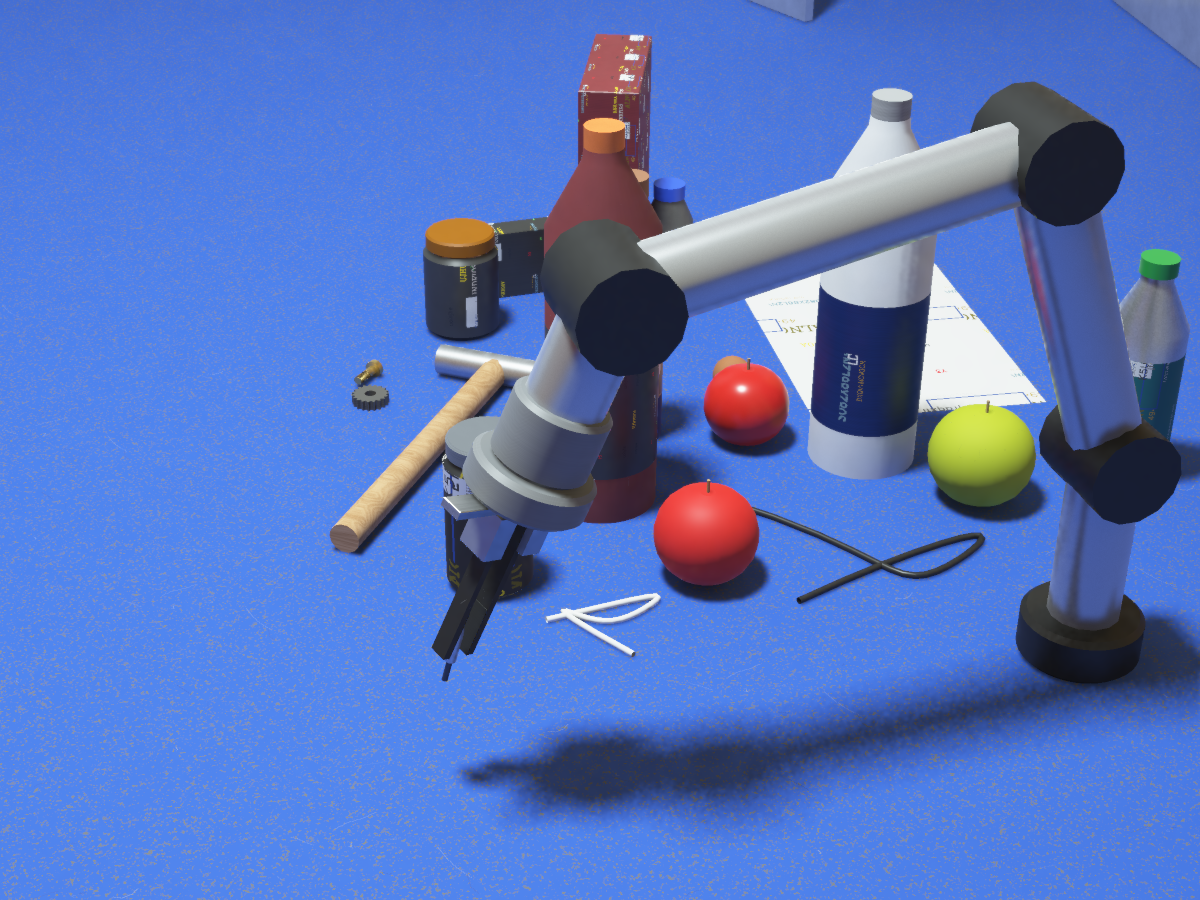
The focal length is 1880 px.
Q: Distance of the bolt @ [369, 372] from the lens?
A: about 1.66 m
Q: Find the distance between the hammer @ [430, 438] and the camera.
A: about 1.53 m
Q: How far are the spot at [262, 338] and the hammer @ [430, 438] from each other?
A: about 0.29 m
